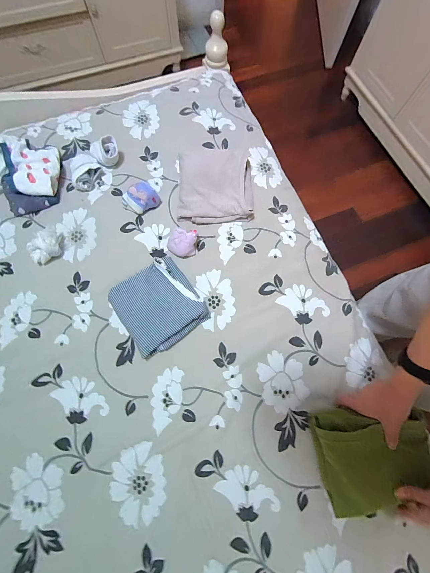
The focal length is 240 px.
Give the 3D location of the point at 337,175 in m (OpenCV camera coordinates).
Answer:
(0.668, -0.604, 1.330)

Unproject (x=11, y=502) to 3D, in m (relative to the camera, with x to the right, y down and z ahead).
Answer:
(-0.404, 0.428, 0.484)

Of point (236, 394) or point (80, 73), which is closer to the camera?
point (236, 394)

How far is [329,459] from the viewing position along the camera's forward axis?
455 mm

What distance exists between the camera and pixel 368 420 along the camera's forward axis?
458 mm

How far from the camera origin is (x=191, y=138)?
72.4 cm

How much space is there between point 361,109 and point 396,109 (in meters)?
0.25

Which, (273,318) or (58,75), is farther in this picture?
(58,75)

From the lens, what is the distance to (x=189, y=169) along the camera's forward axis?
643mm

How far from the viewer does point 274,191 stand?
68.0cm

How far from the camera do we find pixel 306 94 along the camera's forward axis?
1598 millimetres

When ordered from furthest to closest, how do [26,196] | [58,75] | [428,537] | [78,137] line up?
[58,75] → [78,137] → [26,196] → [428,537]

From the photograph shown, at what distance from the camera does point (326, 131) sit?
4.616 ft

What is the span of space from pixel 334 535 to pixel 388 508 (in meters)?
0.12

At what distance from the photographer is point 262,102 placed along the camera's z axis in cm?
149.0

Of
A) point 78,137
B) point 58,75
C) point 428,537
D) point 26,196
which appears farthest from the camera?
point 58,75

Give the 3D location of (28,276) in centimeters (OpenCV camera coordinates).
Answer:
(-46.3, -2.5, 60.7)

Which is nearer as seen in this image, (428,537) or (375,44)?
(428,537)

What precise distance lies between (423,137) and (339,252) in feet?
2.07

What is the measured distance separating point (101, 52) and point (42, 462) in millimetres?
1751

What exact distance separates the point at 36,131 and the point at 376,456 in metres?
1.16

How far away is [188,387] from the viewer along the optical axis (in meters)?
0.55

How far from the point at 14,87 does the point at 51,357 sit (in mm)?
1470
